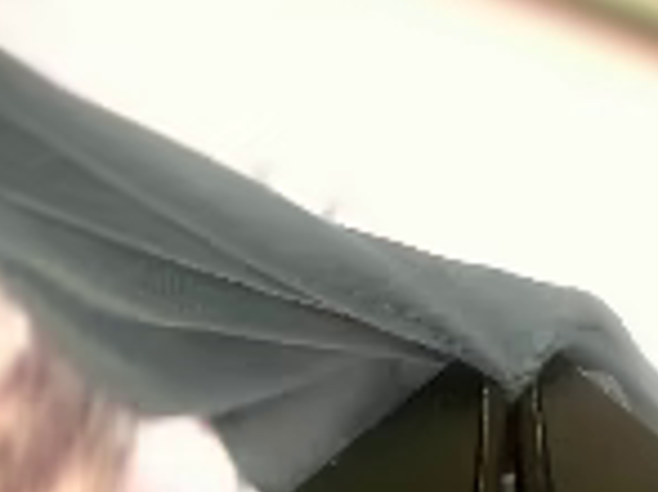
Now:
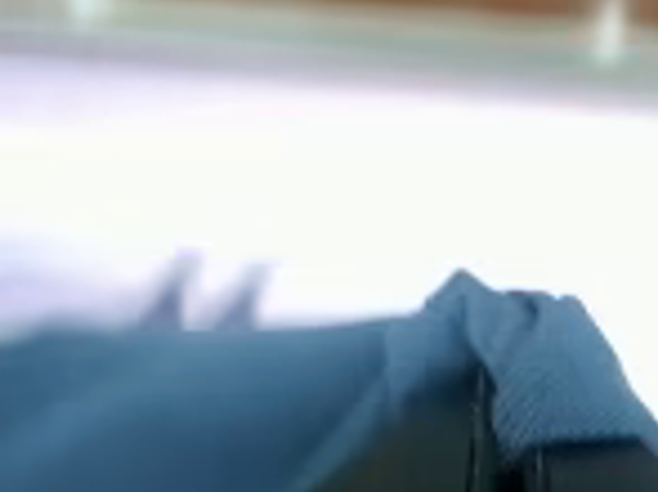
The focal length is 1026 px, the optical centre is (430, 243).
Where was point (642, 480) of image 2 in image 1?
on the gripper
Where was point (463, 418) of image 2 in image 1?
on the gripper
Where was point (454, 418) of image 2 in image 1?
on the gripper
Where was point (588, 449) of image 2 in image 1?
on the gripper
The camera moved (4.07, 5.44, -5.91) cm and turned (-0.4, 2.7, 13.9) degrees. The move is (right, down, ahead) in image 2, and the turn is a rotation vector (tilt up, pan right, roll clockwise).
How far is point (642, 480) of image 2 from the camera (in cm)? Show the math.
In image 1: it moves with the camera, so can't triangulate
Estimated depth ≈ 12.1 cm
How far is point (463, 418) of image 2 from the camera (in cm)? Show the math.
In image 1: it moves with the camera, so can't triangulate
Estimated depth ≈ 14.1 cm
